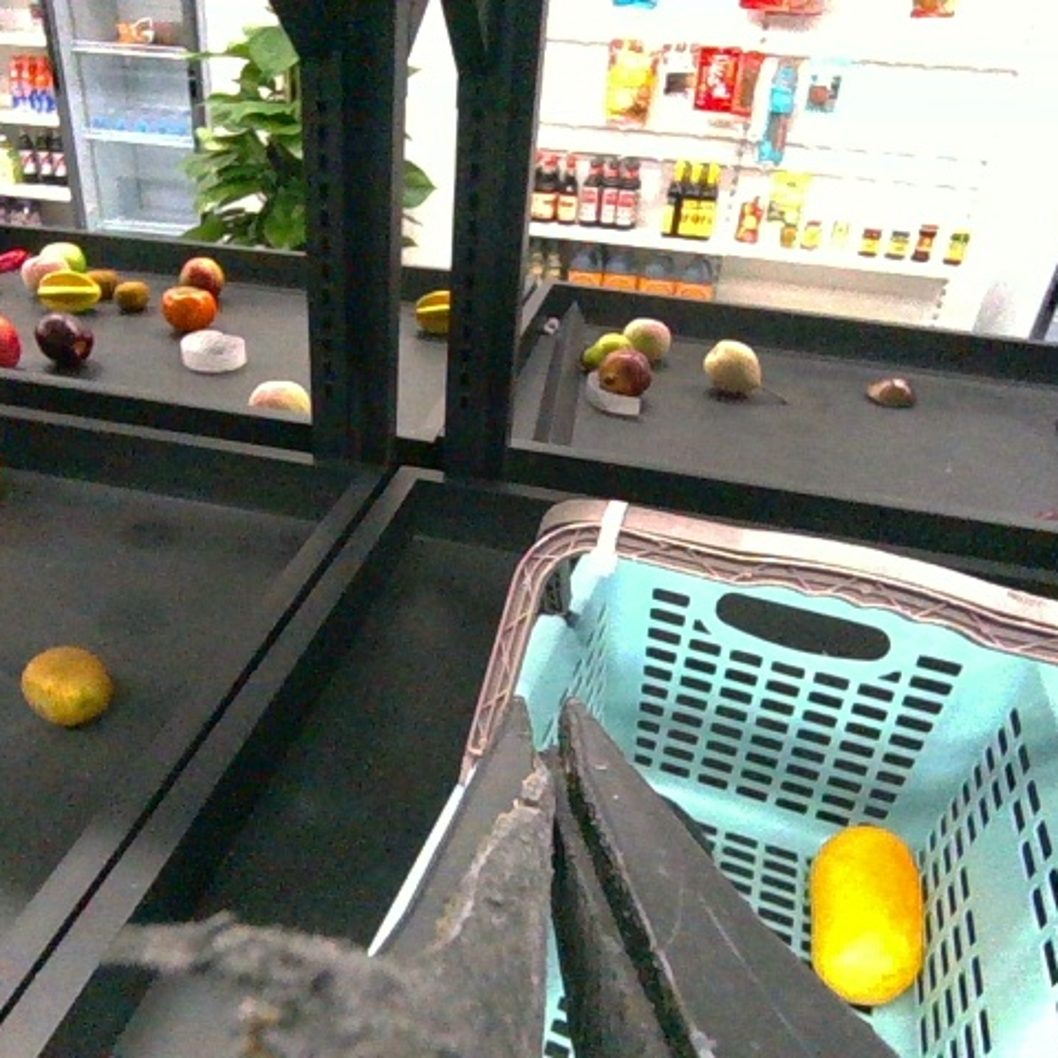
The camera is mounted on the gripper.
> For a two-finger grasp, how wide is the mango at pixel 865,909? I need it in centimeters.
about 6.3cm
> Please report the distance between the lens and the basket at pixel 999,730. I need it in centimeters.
about 51.4cm
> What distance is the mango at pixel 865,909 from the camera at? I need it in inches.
about 20.1in
